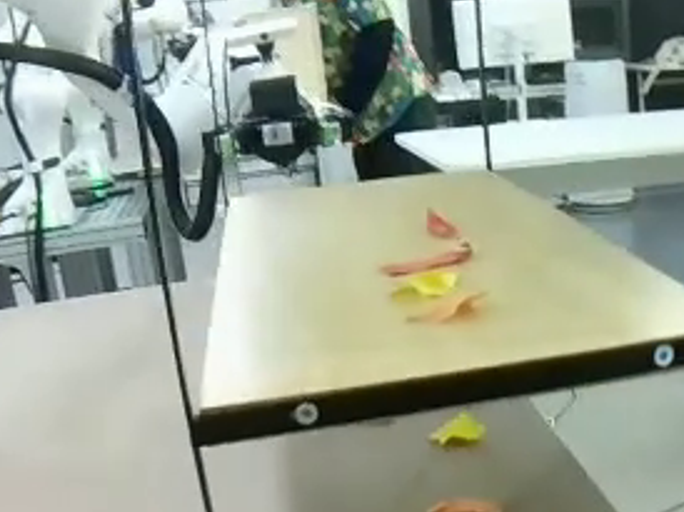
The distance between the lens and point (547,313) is 347mm.
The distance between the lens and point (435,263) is 435mm.
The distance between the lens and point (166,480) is 590mm.
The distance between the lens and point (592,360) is 302mm.
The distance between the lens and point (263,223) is 562mm.
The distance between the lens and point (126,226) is 2499mm.
